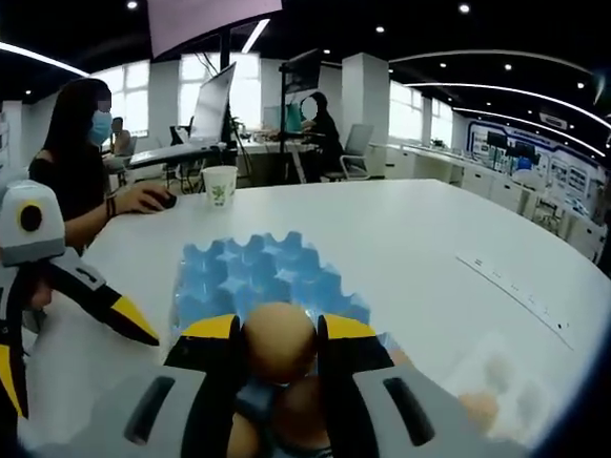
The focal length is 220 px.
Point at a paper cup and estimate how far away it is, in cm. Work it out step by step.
Location: (219, 179)
Endpoints: (205, 186), (235, 186)
Apparent size = 235 - 205 = 30 px
True size ≈ 6.0 cm
Depth = focal length × true size / apparent size = 220 × 6.0 / 30 = 44.0 cm
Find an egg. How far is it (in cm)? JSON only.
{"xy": [280, 334], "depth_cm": 9.3}
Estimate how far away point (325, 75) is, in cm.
428.8
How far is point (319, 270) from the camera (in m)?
0.210
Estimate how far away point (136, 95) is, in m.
3.393
